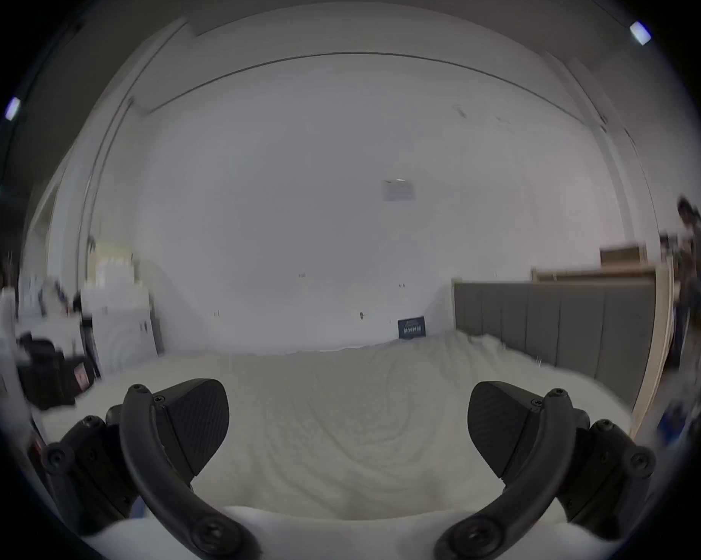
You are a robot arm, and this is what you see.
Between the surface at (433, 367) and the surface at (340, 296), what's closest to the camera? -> the surface at (433, 367)
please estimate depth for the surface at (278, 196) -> 1.31 m
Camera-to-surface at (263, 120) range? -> 1.31 m
